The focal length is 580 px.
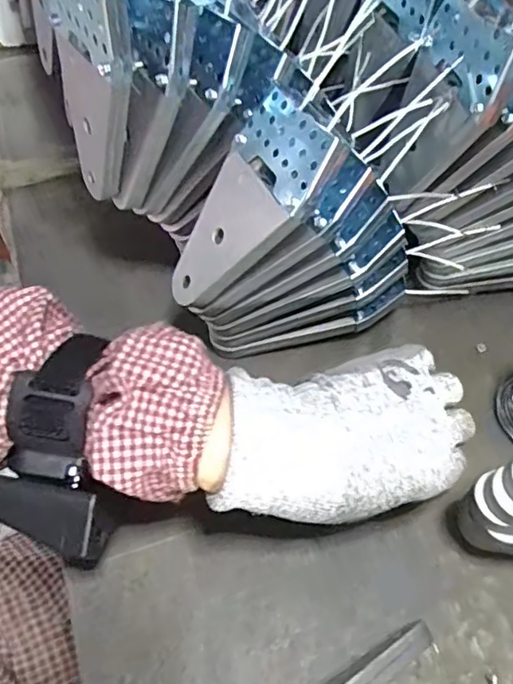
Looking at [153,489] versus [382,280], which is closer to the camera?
[153,489]

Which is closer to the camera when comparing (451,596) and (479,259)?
(451,596)

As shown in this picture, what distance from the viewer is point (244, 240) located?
322 millimetres

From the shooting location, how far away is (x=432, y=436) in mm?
291

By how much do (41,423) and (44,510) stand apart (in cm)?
4.5

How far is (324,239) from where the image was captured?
0.32 metres

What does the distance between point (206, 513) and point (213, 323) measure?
0.380ft

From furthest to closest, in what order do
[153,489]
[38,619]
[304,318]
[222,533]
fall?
1. [38,619]
2. [304,318]
3. [222,533]
4. [153,489]

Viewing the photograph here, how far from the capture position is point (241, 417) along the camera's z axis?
0.27m

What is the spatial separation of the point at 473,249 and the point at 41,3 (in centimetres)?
34.7

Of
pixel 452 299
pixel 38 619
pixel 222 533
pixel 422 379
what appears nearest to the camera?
pixel 422 379

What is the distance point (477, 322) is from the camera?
42.7 cm

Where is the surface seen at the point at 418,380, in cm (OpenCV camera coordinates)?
(8.6, 2.0, 30.5)

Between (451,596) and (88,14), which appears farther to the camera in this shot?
(451,596)

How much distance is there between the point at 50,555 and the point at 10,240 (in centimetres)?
28.2

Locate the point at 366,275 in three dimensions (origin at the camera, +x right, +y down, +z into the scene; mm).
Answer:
(69, -42, 359)

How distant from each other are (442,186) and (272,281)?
120 millimetres

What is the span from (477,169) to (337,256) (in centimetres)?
9.8

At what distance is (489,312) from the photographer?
43.4cm

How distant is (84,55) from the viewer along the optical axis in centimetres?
31.5

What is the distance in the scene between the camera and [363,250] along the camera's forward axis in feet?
1.15

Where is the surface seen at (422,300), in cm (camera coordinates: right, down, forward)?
(12.9, -3.2, 44.1)

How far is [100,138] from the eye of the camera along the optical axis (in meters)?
0.34
